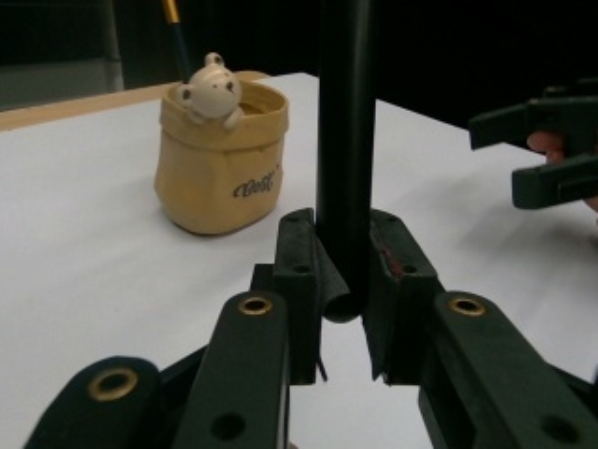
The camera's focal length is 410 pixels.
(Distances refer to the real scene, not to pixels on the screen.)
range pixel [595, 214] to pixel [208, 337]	346 mm
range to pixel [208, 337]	194 mm
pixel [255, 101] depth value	276 mm
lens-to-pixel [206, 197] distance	239 mm
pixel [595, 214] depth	352 mm
